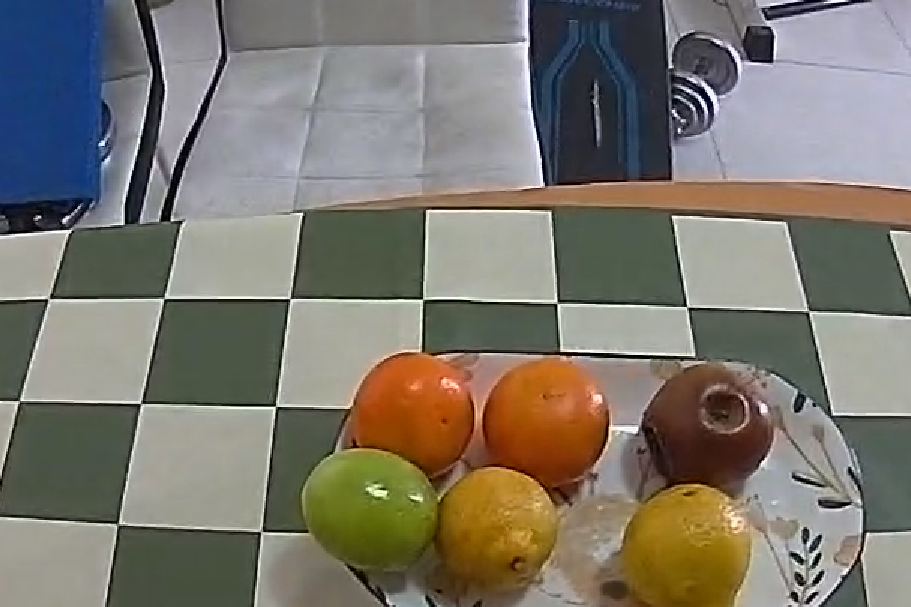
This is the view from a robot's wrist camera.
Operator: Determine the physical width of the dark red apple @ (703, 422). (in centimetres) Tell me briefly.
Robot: The width of the dark red apple @ (703, 422) is 6.5 centimetres.
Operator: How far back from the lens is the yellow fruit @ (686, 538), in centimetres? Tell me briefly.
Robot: The yellow fruit @ (686, 538) lies at roughly 40.9 centimetres from the camera.
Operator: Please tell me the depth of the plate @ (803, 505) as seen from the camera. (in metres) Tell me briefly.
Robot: The plate @ (803, 505) is at a depth of 0.479 metres.
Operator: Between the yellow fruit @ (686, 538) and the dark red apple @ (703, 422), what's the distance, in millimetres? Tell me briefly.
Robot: The yellow fruit @ (686, 538) and the dark red apple @ (703, 422) are 66 millimetres apart.
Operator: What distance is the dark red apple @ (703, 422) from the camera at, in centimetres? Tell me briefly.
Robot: From where the picture was taken, the dark red apple @ (703, 422) is about 44.6 centimetres away.
